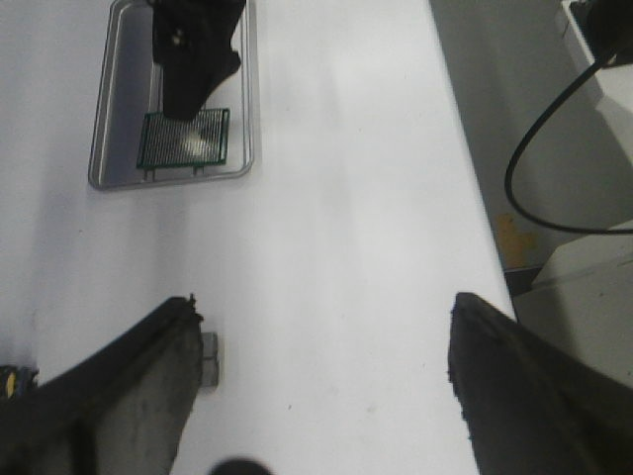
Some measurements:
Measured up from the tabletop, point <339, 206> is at 0 mm.
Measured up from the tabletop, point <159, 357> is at 269 mm.
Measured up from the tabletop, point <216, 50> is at 129 mm.
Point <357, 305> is 0 mm above the tabletop.
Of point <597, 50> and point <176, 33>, point <176, 33> is higher.
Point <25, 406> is 291 mm above the tabletop.
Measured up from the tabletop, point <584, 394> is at 282 mm.
